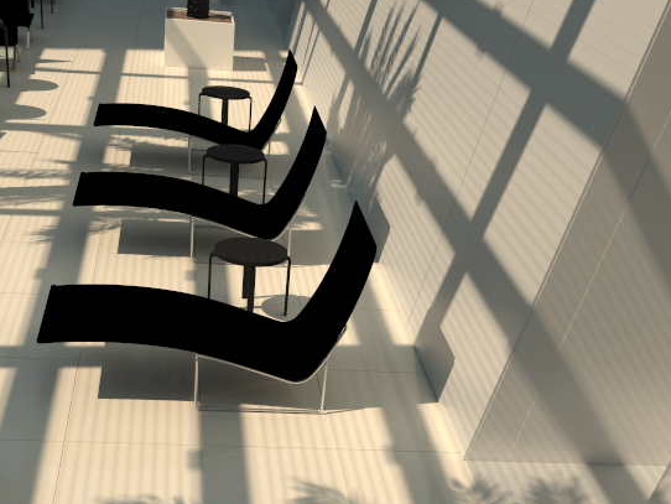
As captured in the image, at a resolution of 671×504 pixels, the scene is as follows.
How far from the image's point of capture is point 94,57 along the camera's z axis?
16.9 m

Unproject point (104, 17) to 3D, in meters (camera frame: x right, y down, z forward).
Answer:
(-3.99, -3.90, 20.03)

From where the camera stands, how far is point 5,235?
31.4 feet

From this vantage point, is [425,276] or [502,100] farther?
[425,276]

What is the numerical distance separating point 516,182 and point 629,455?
73.5 inches

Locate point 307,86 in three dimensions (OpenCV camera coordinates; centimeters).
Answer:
(-40, -224, 1607)

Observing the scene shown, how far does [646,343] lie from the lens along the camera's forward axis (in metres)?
6.52

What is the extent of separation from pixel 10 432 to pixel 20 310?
6.12 feet

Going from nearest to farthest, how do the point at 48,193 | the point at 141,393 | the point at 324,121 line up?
the point at 141,393 < the point at 48,193 < the point at 324,121

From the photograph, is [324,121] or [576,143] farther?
[324,121]

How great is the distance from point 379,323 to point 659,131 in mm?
3070

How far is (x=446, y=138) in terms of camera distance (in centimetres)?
890

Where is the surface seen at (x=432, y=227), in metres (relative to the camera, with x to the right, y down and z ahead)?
(0.75, -0.17, 8.61)

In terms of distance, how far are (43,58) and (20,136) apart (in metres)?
4.22

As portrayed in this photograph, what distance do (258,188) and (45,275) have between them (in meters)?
3.28

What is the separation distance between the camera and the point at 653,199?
621 cm

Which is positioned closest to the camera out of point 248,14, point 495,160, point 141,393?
point 141,393

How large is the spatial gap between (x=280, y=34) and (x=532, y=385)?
14.7 m

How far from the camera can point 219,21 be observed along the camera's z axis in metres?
17.0

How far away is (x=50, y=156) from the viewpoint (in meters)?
11.9

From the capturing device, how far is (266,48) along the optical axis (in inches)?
744

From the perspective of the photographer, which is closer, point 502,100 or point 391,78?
point 502,100

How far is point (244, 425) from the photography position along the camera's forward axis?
22.3 feet
